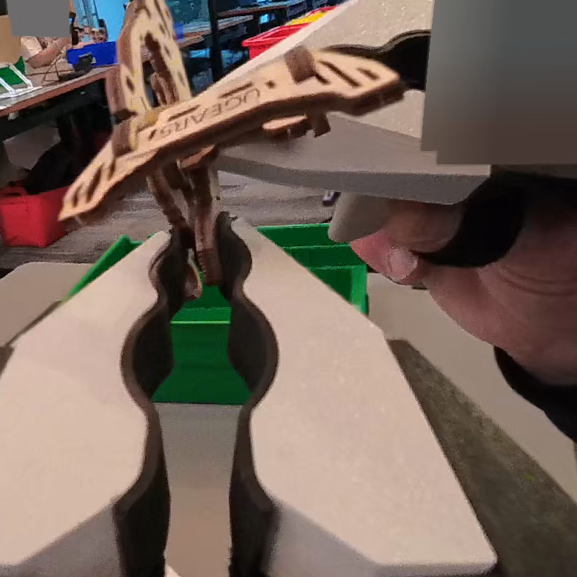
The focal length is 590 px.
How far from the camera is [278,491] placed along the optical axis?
0.234 ft

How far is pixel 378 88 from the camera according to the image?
12.0 centimetres

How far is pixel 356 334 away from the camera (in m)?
0.099

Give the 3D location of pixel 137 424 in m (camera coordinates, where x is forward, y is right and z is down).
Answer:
(0.077, -0.021, 0.018)

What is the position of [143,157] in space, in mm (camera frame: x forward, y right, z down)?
(112, -29, -26)

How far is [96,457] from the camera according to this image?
7.2 centimetres

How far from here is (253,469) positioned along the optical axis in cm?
7.4

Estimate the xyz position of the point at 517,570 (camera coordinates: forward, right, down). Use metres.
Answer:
(0.067, 0.023, 0.030)

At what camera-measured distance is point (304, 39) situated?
5.73 inches

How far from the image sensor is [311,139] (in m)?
0.133

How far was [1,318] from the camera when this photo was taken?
2.511 ft

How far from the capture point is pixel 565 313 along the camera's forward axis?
0.221 meters
